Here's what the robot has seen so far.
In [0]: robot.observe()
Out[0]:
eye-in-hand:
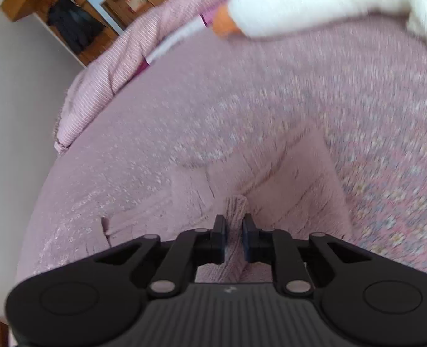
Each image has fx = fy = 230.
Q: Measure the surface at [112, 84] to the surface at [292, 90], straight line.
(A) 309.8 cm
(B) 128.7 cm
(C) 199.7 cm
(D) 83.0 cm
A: (D) 83.0 cm
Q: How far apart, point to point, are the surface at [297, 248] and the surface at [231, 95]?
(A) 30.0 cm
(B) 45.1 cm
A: (A) 30.0 cm
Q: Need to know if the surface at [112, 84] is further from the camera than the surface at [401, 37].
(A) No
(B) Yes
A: (B) Yes
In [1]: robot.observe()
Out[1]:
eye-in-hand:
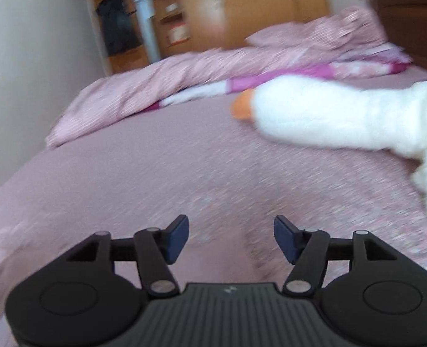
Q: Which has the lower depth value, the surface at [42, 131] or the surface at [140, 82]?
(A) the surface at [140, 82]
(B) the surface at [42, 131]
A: (A) the surface at [140, 82]
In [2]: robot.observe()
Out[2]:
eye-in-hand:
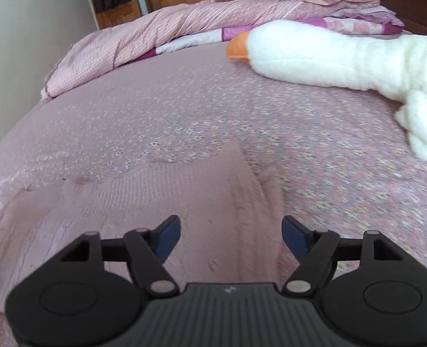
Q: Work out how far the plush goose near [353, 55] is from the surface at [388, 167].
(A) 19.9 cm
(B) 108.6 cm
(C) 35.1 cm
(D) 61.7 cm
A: (A) 19.9 cm
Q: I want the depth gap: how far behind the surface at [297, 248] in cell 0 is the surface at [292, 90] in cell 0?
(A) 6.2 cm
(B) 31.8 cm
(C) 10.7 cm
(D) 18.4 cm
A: (D) 18.4 cm
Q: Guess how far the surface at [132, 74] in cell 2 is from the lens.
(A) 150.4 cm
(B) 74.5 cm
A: (B) 74.5 cm
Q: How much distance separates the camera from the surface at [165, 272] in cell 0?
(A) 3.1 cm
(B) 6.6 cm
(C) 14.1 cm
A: (B) 6.6 cm
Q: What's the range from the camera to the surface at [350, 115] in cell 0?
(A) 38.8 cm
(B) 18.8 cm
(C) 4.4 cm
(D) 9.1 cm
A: (B) 18.8 cm
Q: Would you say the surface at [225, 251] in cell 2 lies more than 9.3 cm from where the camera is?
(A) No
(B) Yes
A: (B) Yes
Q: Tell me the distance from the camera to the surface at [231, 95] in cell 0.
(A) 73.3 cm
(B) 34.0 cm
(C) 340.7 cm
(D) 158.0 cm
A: (B) 34.0 cm
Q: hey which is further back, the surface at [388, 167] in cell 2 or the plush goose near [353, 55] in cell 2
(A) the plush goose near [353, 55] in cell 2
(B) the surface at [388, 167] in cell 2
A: (A) the plush goose near [353, 55] in cell 2
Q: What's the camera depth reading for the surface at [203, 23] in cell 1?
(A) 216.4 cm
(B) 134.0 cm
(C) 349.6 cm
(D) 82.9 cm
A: (A) 216.4 cm
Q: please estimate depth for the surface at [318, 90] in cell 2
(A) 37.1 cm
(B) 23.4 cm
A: (A) 37.1 cm
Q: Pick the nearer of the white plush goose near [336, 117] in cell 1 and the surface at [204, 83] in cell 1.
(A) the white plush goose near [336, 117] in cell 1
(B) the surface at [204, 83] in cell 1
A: (A) the white plush goose near [336, 117] in cell 1
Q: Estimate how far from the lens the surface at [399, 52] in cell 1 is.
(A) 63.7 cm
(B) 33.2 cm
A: (A) 63.7 cm
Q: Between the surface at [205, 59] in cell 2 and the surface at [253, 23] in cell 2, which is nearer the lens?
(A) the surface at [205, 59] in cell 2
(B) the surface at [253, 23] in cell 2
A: (A) the surface at [205, 59] in cell 2
